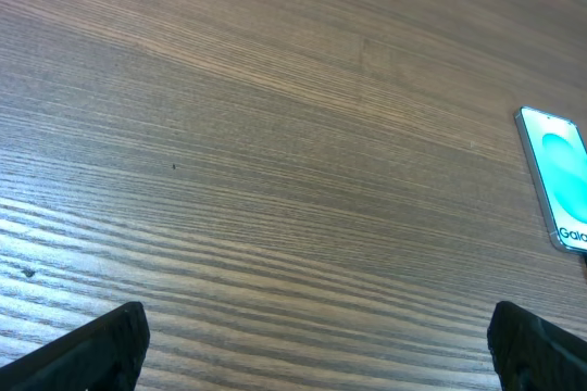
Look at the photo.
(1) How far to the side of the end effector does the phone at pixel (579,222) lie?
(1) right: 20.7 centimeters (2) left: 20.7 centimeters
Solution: (1)
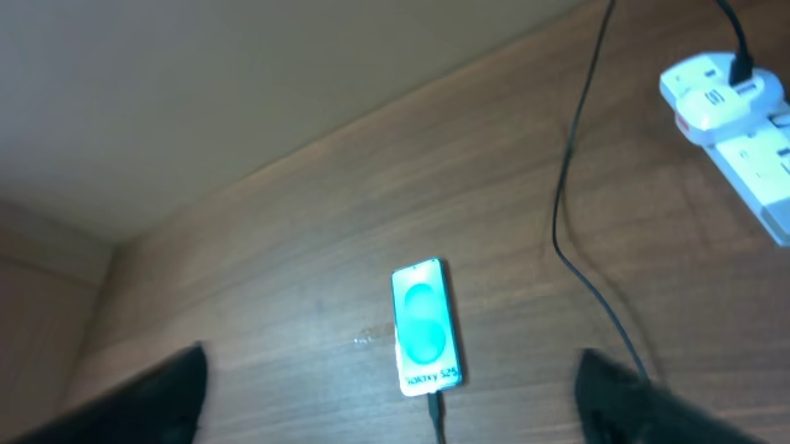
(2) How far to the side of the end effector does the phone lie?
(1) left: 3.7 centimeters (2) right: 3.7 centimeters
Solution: (2)
